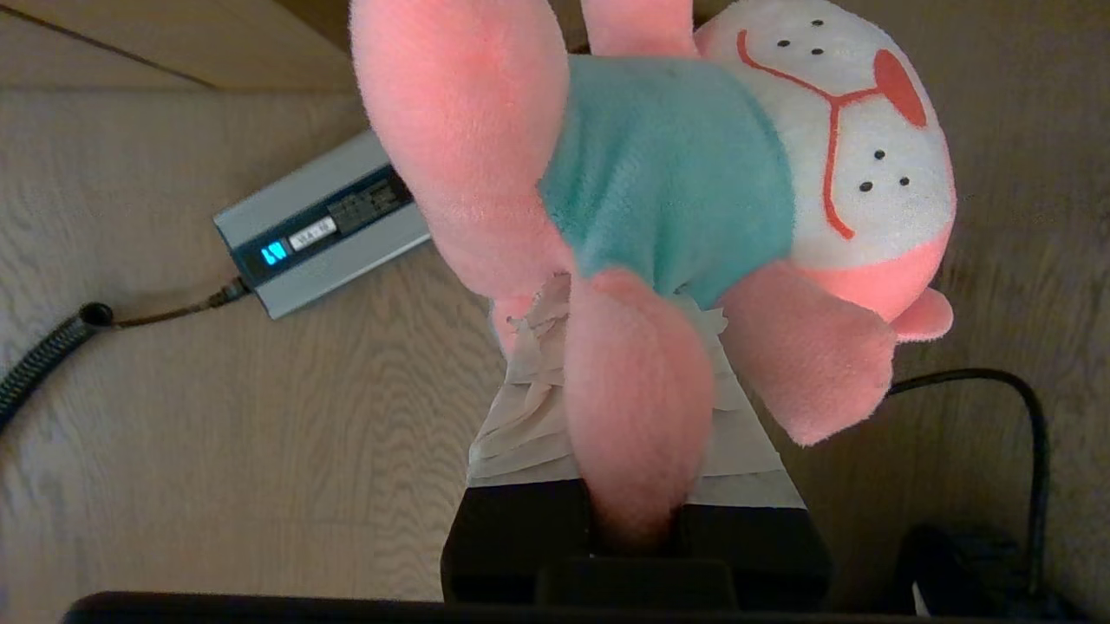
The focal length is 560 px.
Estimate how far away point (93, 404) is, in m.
0.58
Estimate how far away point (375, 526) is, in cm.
59.5
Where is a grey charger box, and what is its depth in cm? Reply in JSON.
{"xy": [329, 222], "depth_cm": 48.7}
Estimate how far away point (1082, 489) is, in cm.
56.8
